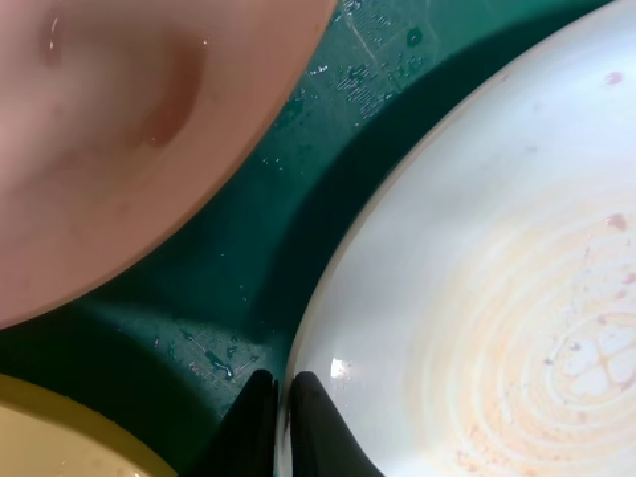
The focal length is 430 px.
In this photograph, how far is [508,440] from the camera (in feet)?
0.41

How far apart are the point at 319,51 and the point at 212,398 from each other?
8.7cm

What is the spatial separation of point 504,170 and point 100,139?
88mm

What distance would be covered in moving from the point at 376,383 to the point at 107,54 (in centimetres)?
9.3

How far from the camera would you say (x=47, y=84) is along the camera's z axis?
74 millimetres

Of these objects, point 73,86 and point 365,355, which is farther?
point 365,355

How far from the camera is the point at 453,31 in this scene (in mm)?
92

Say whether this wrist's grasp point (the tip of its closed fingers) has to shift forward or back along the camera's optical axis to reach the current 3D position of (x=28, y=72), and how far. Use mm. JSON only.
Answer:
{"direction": "back", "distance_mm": 22}

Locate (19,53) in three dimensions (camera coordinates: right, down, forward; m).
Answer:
(-0.053, -0.033, 0.072)

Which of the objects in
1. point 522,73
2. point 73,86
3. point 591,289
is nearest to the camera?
point 73,86

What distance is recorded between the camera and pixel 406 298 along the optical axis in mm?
107

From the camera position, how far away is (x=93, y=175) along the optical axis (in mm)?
80

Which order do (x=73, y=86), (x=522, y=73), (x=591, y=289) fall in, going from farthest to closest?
(x=591, y=289), (x=522, y=73), (x=73, y=86)

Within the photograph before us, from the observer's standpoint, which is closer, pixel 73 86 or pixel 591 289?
pixel 73 86

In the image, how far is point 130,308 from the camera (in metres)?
0.10

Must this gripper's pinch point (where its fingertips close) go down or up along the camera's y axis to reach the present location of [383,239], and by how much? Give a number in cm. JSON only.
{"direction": "up", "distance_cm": 3.4}

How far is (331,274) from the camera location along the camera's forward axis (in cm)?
10.0

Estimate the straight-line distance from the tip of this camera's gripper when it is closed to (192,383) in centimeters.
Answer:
2.7

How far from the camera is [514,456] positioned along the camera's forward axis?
12.8 cm

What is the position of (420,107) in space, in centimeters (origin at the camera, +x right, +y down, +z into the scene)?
(2.2, -2.8, 9.5)

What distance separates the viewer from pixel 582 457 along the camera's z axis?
13.5 centimetres

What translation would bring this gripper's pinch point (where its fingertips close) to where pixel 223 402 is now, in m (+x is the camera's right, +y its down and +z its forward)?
(-0.016, 0.009, 0.016)

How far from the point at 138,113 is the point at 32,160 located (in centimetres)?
2.2

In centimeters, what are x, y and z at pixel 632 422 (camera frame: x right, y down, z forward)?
(9.4, 5.5, 13.6)

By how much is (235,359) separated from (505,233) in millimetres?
73

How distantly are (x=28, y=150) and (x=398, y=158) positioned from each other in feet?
0.25

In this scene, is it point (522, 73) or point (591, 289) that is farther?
point (591, 289)
